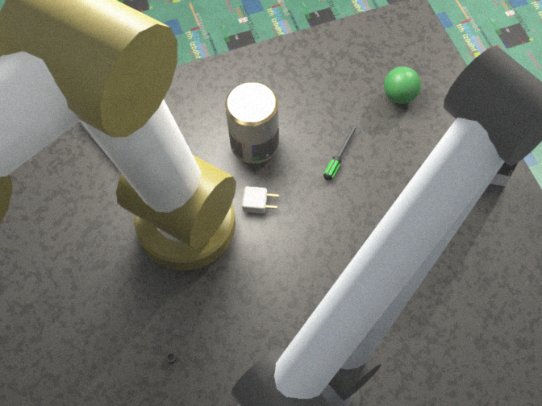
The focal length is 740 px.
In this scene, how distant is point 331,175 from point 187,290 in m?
0.267

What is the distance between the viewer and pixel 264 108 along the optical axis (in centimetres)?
102.1

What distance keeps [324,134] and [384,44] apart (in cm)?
20.2

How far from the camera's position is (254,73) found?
3.890 ft

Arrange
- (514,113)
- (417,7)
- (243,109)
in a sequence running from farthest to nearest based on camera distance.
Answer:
1. (417,7)
2. (243,109)
3. (514,113)

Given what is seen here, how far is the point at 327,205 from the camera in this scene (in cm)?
107.3

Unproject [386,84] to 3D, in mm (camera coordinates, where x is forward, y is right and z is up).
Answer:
(1123, 177, 181)

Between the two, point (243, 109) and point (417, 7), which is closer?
point (243, 109)

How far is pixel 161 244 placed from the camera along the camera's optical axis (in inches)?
39.83

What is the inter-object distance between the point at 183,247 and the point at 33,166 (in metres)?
0.283

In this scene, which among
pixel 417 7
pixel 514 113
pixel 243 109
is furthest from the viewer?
pixel 417 7

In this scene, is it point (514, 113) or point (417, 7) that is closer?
point (514, 113)

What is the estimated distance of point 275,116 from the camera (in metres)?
1.028

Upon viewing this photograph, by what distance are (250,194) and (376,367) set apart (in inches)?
15.28

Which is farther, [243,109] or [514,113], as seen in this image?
[243,109]

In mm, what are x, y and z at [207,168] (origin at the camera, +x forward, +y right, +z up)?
(939, -80, 43)

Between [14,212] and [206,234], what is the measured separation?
30.6 cm

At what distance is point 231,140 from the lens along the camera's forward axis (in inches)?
42.68

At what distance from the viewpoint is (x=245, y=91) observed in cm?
103.5

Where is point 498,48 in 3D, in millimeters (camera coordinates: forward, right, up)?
(481, 150, 102)

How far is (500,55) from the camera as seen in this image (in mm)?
474

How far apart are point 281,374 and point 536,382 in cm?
52.3

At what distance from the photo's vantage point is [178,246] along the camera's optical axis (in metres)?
1.010
